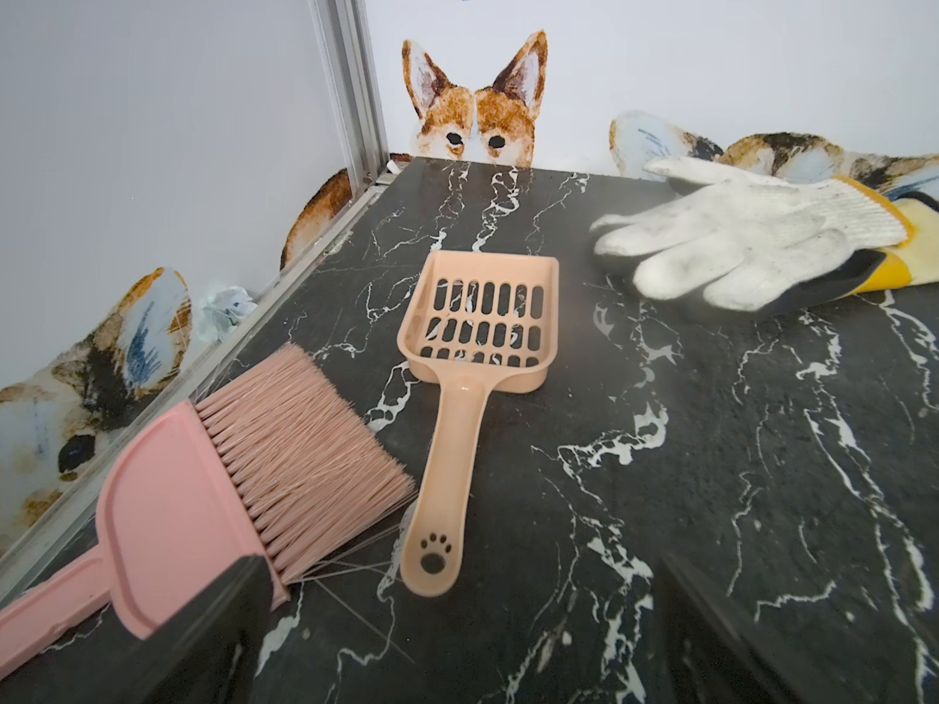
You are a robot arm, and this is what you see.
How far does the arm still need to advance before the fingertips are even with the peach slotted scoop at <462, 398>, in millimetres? Roughly 101mm
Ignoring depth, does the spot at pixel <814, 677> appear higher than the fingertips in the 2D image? No
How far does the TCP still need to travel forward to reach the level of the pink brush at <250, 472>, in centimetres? Roughly 8.2cm
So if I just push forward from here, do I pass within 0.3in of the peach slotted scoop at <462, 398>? No
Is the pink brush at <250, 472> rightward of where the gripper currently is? No
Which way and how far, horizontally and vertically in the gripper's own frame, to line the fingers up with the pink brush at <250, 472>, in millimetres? Left 102mm, down 45mm
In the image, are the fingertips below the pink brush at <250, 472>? Yes
